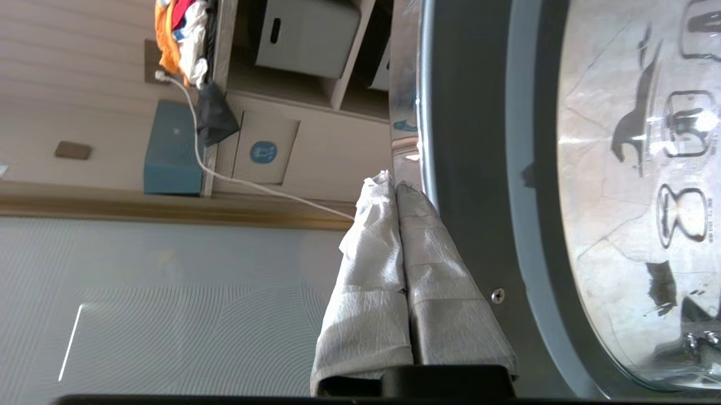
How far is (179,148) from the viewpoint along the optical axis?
1.213 metres

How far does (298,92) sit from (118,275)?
31.10 inches

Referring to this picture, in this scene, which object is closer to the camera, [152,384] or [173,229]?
[152,384]

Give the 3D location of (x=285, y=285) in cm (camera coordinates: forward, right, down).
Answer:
(118.7, -23.7, 26.1)

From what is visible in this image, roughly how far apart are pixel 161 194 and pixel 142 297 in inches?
14.13

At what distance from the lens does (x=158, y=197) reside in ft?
4.000

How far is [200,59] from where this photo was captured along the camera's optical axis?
3.345 ft

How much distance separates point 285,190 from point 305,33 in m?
0.557

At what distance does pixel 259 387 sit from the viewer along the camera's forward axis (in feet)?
3.004

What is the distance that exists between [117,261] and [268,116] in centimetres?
63.0

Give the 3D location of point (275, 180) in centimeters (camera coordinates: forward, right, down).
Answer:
(134.6, -30.6, -9.1)

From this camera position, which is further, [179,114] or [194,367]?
[179,114]

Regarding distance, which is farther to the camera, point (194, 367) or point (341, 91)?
point (341, 91)

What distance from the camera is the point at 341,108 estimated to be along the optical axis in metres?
1.300

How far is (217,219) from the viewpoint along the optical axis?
1.291m

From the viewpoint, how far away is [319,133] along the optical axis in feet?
4.278

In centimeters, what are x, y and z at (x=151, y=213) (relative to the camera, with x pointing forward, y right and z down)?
(121.4, -69.0, 2.9)

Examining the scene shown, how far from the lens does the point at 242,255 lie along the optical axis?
1.229m

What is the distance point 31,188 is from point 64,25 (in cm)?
56.3

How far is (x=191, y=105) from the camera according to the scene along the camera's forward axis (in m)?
1.299

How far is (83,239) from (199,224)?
0.327 metres
